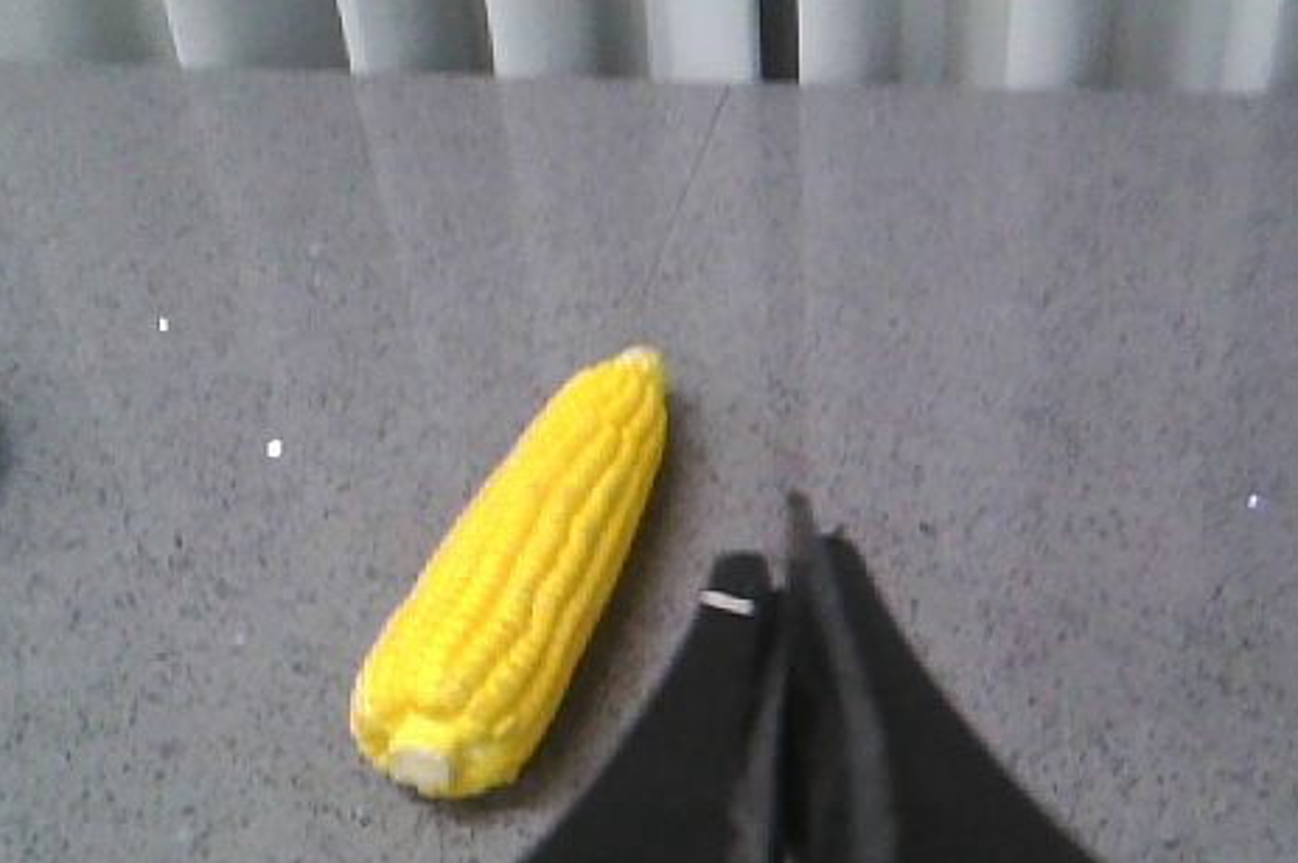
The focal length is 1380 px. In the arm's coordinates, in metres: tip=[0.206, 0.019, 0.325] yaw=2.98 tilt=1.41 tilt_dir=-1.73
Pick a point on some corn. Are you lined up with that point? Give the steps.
Corn: at (520, 575)
Where the gripper would land if it went straight down: below the image
Gap right in the image ≈ -0.081 m
Gap up in the image ≈ 0.196 m
Image right, in the arm's axes = (cos(yaw), sin(yaw)) = (cos(2.98), sin(2.98)) = (-0.987, 0.161)
Image up, in the arm's axes = (-sin(yaw), cos(yaw)) = (-0.161, -0.987)
Move = gap right × image right + gap up × image up = -0.081 × (-0.987, 0.161) + 0.196 × (-0.161, -0.987) = (0.048, -0.206) m
New position = tip + move = (0.206, 0.019) + (0.048, -0.206) = (0.254, -0.187) m
Distance to move = √(0.048² + (-0.206)²) = 0.212 m
Lined up (within 0.02 m)? 0.212 ≥ 0.02, so no
